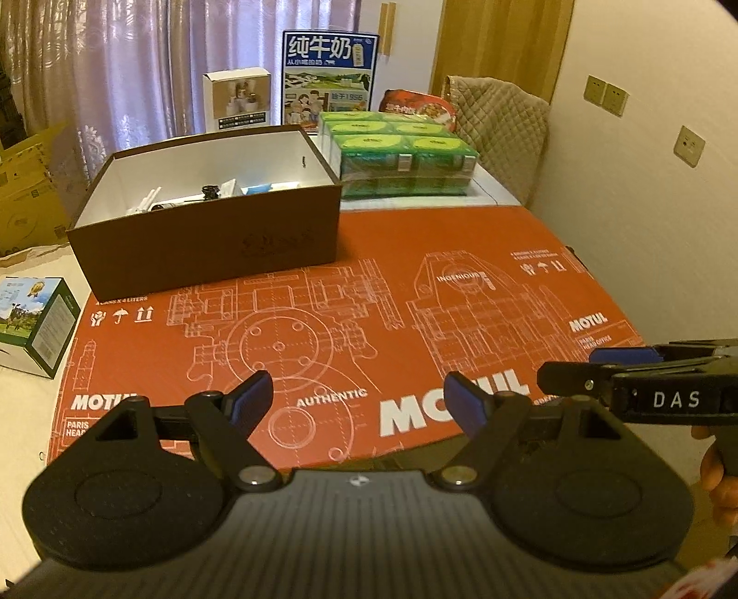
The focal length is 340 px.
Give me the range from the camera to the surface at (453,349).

Around 37.9 centimeters.

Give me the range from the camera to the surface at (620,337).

Around 40.9 centimeters.

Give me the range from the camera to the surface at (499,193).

Around 68.9 centimeters.

